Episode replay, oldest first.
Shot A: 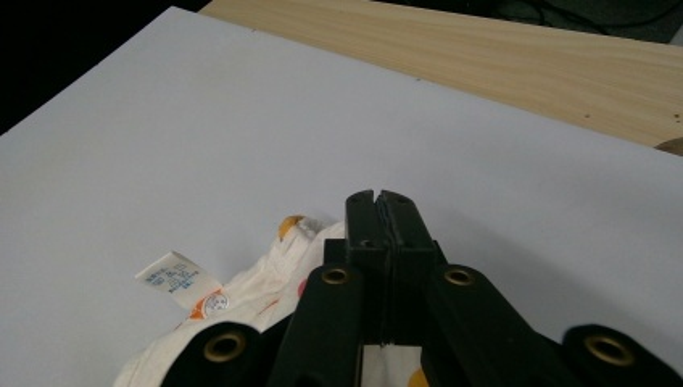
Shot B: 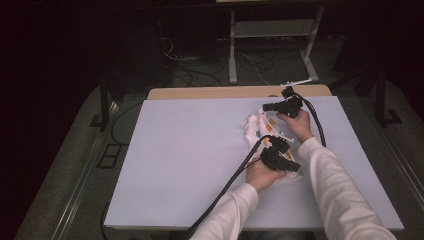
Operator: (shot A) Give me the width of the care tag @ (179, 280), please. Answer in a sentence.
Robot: The real-world width of the care tag @ (179, 280) is close to 1.7 centimetres.
